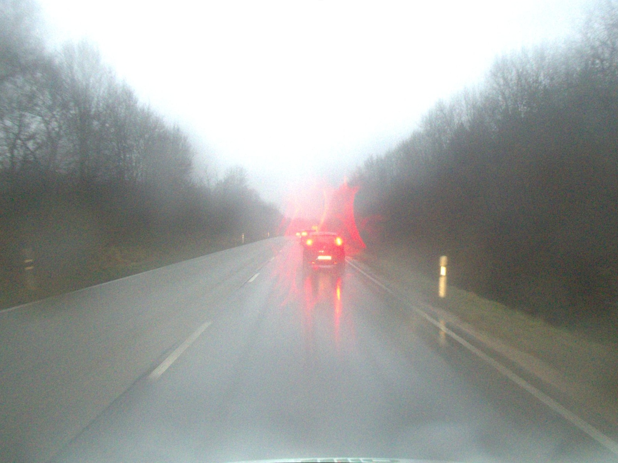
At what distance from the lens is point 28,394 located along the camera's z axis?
5.85 metres

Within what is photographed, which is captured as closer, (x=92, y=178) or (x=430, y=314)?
(x=430, y=314)

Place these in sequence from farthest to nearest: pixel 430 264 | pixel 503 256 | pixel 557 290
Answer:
pixel 503 256, pixel 557 290, pixel 430 264

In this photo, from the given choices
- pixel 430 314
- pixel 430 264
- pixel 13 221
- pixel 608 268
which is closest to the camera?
pixel 430 314

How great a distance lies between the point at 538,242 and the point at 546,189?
3.95 meters

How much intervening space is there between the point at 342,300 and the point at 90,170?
14240 mm

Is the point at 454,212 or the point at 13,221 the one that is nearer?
the point at 13,221

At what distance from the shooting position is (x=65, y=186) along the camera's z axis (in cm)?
2676

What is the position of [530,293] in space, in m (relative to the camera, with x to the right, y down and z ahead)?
(7.54, 2.01, 21.13)

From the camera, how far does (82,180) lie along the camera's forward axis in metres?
29.9

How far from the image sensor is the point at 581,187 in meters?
18.9

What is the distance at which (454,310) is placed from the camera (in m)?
12.4

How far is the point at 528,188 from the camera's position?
20.2 meters

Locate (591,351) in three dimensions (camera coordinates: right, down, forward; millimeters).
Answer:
(3478, 1411, 7637)

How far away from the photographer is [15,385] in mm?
6248

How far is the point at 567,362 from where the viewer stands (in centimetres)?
754

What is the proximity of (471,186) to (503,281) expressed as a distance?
878cm

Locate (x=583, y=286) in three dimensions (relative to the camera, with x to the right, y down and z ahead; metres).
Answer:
(8.06, 1.56, 18.25)

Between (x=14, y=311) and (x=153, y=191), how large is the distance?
3535 cm

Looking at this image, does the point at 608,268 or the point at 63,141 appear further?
the point at 63,141

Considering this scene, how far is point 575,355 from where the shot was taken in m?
7.66

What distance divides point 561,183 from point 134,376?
16.8 m

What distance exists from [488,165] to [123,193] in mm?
20935
